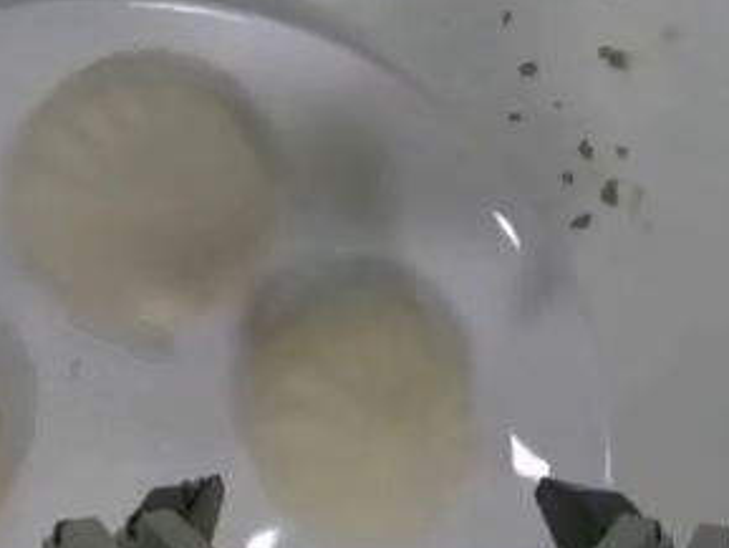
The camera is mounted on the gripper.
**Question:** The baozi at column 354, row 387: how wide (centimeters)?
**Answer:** 8 centimeters

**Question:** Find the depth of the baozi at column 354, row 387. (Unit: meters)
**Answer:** 0.29 meters

